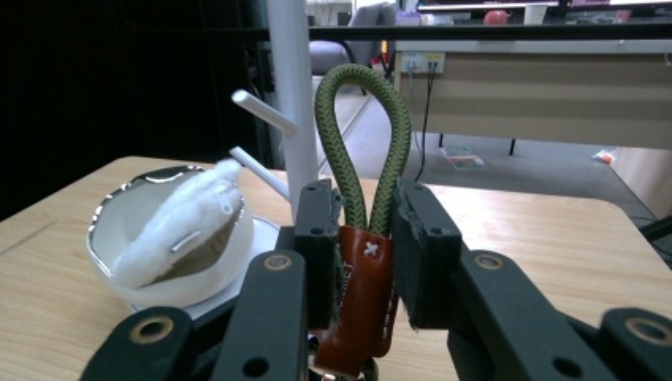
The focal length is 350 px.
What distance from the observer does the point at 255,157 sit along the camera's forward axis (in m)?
1.665

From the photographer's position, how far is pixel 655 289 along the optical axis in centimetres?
32.6

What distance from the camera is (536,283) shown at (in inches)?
13.30

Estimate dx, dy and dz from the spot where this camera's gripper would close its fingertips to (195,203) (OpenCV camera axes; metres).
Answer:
(-0.113, 0.004, 0.145)

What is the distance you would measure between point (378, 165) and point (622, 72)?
1.135 meters

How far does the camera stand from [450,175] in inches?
72.74

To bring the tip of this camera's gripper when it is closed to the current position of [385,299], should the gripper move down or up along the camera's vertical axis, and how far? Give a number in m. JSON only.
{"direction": "down", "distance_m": 0.023}

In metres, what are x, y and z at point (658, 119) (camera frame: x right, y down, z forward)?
(1.223, -0.266, 1.296)

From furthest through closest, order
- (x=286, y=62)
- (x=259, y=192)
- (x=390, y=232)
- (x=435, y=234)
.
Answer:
(x=259, y=192)
(x=286, y=62)
(x=390, y=232)
(x=435, y=234)

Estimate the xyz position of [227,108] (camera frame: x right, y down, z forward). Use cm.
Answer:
(-45.9, -34.6, 146.4)

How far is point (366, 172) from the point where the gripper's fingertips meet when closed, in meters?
1.830

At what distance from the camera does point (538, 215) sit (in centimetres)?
43.5

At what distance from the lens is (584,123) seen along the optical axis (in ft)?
4.475

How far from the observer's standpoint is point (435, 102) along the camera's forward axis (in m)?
1.459

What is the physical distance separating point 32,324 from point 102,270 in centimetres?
13.2

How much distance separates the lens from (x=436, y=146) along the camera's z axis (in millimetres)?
2165

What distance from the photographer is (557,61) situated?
50.21 inches

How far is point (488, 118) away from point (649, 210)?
85.2cm

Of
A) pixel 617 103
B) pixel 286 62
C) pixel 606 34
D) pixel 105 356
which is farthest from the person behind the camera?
pixel 617 103

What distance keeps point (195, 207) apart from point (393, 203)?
0.199 meters

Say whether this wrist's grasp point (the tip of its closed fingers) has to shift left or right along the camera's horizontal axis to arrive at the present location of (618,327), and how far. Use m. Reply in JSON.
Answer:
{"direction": "right", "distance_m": 0.037}

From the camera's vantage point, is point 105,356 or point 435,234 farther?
point 435,234

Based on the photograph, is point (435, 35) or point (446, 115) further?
point (446, 115)

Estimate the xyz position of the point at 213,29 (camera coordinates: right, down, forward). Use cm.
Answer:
(-41.7, -54.9, 117.2)

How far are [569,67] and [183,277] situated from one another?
4.960 feet

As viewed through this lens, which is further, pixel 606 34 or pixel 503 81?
pixel 503 81

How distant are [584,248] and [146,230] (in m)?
0.431
